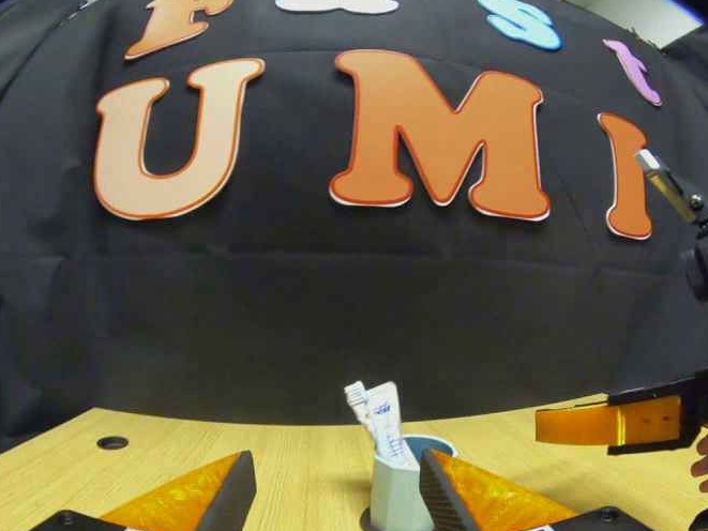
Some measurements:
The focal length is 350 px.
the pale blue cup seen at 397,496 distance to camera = 25.3 cm
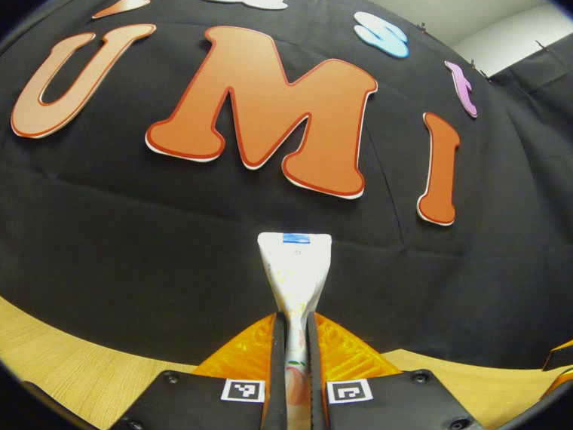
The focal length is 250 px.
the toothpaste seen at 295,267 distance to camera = 13.8 cm
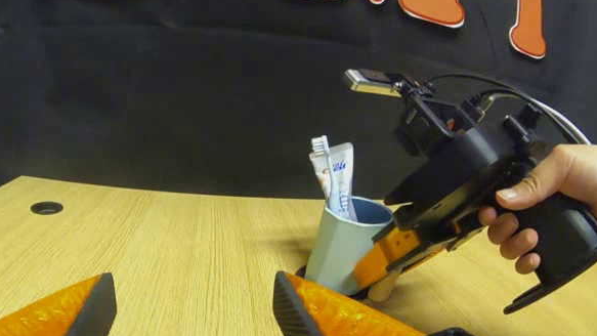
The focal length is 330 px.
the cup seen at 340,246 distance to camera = 34.2 cm
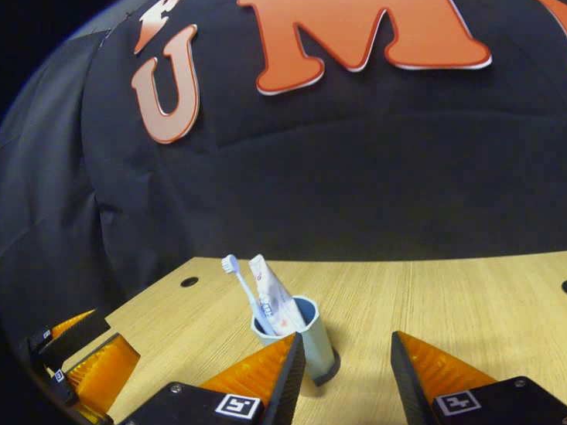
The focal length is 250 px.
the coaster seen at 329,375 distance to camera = 23.6 cm
